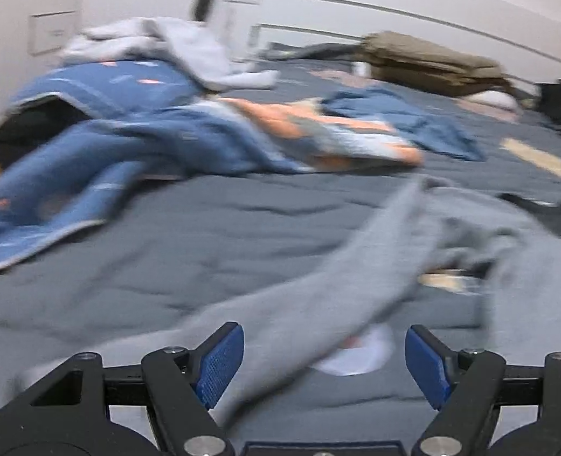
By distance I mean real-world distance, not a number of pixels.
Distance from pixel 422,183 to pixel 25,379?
about 50.6 cm
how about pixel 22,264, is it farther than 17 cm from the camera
yes
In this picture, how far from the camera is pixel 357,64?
about 147.8 cm
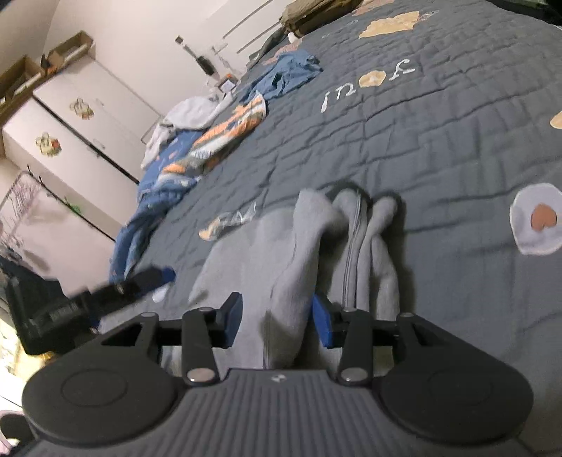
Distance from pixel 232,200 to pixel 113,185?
about 189.6 cm
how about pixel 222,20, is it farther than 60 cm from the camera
yes
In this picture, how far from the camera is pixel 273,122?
about 55.9 cm
